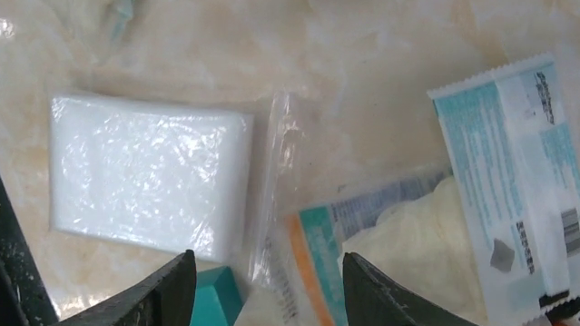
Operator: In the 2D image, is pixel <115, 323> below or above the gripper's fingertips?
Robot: Below.
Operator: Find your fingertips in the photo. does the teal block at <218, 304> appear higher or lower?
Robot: Lower.
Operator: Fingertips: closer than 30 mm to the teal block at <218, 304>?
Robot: No.
